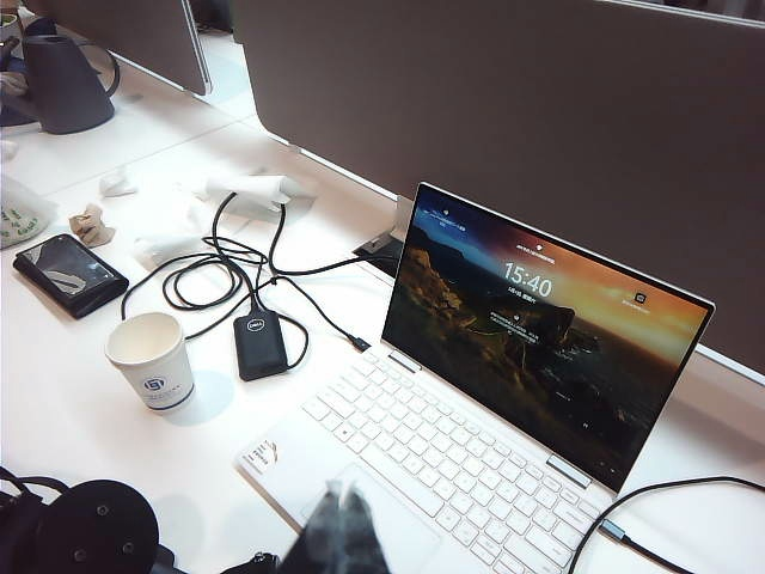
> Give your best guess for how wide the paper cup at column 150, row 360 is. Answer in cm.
6.8 centimeters.
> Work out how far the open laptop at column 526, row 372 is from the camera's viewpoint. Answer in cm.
53.0 centimeters.
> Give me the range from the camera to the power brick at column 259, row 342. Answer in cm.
63.4 centimeters.
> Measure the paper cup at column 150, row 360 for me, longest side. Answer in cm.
11.1 centimeters.
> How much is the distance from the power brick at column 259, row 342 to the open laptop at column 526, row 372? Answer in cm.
30.4 centimeters.
